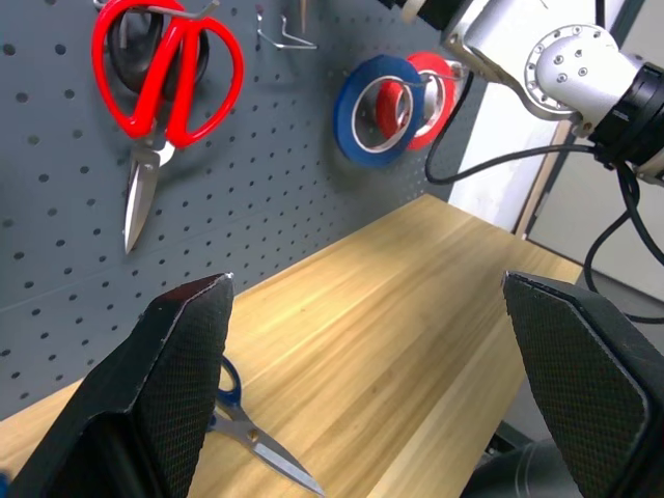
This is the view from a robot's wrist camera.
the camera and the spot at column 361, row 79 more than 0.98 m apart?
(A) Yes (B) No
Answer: B
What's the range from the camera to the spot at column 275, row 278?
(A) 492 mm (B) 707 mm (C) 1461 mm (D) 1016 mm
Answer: A
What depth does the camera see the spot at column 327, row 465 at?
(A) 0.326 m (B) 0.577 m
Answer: A
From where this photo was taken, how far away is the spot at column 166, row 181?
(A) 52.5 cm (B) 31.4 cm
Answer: B
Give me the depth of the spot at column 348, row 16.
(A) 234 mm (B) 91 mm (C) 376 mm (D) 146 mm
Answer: C
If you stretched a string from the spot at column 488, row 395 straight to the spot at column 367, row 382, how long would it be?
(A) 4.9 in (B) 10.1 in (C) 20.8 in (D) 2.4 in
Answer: A
